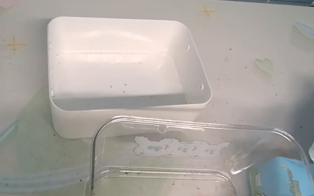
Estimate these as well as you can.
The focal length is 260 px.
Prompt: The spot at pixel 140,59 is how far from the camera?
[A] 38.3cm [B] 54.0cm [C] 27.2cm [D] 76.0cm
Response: A

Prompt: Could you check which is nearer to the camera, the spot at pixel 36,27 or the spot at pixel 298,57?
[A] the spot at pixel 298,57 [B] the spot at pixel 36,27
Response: B

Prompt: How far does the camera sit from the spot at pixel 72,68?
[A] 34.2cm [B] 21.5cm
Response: A

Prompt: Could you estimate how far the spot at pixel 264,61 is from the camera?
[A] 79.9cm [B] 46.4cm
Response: B

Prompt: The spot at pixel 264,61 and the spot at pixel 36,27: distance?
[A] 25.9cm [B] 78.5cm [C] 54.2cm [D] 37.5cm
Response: D

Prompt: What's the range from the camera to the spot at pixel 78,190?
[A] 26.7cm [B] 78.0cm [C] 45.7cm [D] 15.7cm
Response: A

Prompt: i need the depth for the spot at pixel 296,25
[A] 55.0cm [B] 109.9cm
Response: A

